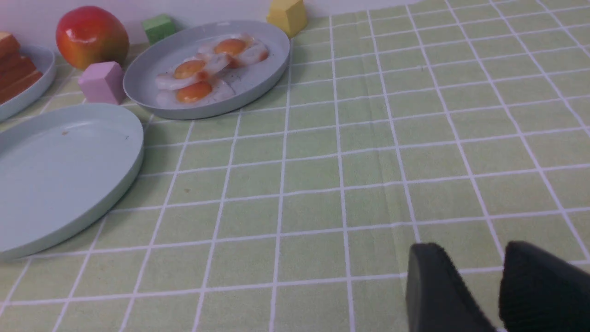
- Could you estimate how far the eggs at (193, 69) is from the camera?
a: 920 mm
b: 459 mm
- b
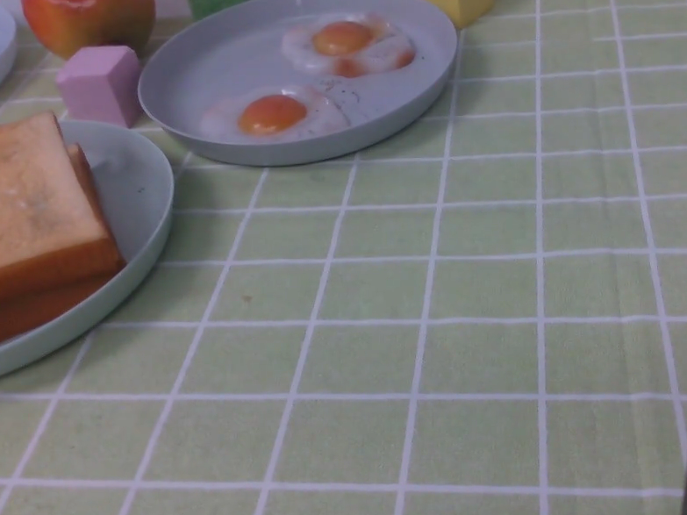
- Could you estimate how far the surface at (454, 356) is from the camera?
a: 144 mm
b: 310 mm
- b
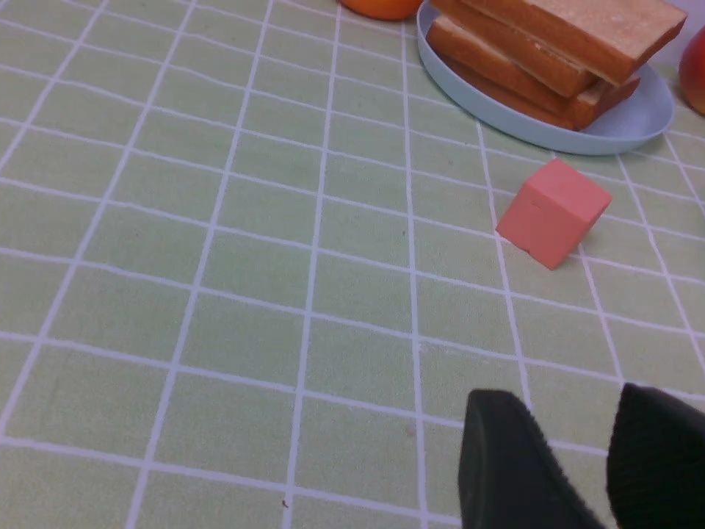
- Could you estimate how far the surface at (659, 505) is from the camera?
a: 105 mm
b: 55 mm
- a
